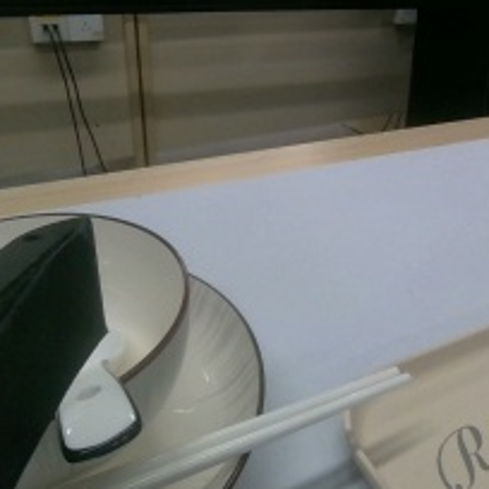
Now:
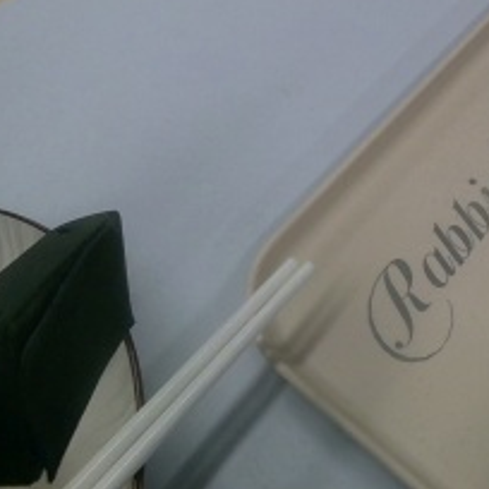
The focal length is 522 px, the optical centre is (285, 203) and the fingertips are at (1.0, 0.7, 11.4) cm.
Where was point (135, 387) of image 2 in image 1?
[259, 395]
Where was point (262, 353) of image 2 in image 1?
[347, 441]
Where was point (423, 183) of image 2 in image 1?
out of view
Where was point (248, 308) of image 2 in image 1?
[350, 387]
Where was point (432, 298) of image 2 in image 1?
out of view
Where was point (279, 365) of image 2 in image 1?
[359, 452]
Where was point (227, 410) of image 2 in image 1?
[302, 482]
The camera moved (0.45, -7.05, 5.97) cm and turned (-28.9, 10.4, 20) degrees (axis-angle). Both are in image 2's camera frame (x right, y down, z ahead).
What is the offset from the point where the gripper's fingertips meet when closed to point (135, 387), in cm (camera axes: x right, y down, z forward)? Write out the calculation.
Same point in image 1: (259, 395)
Lens distortion: small
Corrected for the turn = (259, 395) rotated by (28.9, -10.4, -20) degrees = (186, 142)
Parallax in y = 142 - 387 = -245 px
Pixels from centre = 142 - 203 = -61 px
Depth = (focal length * move down - pixels from centre * move ahead) / parallax = (522 * (-7.05) - (-61) * 5.97) / (-245) = (-3680.1 - (-364.17)) / (-245) = -3315.93 / (-245) = 13.5 cm
Right of the camera = (x - centre x) * depth / focal length = (135 - 285) * 13.5 / 522 = -3.9 cm
Down from the camera = (y - centre y) * depth / focal length = (387 - 203) * 13.5 / 522 = 4.8 cm
From the fingertips = (right, down, depth) - fingertips = (-3.9, 4.8, 13.5) - (1.0, 0.7, 11.4) = (-4.9, 4.1, 2.1) cm
Is that point where the fingertips would close? no
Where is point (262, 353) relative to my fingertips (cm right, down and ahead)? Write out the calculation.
Same point in image 1: (347, 441)
Lens distortion: small
Corrected for the turn = (347, 441) rotated by (28.9, -10.4, -20) degrees = (277, 150)
Parallax in y = 150 - 353 = -203 px
Pixels from centre = 150 - 203 = -53 px
Depth = (focal length * move down - pixels from centre * move ahead) / parallax = (522 * (-7.05) - (-53) * 5.97) / (-203) = (-3680.1 - (-316.41)) / (-203) = -3363.69 / (-203) = 16.6 cm
Right of the camera = (x - centre x) * depth / focal length = (262 - 285) * 16.6 / 522 = -0.7 cm
Down from the camera = (y - centre y) * depth / focal length = (353 - 203) * 16.6 / 522 = 4.8 cm
From the fingertips = (right, down, depth) - fingertips = (-0.7, 4.8, 16.6) - (1.0, 0.7, 11.4) = (-1.7, 4.1, 5.2) cm
Is that point where the fingertips would close? no
